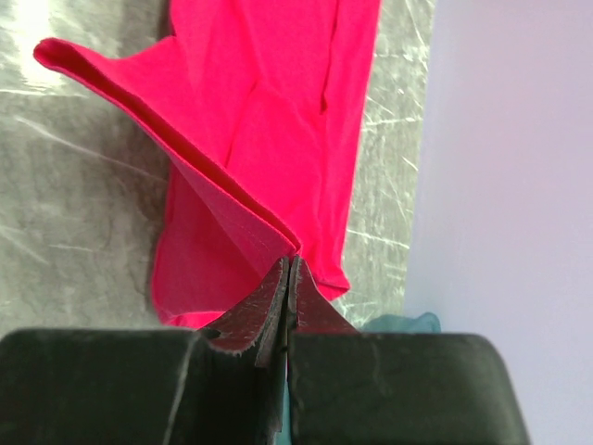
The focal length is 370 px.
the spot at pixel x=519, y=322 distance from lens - 59 centimeters.
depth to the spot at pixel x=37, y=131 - 26 centimeters.
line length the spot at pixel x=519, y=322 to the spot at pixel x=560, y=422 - 16 centimeters.
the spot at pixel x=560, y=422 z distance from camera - 56 centimeters.
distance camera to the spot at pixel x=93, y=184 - 29 centimeters.
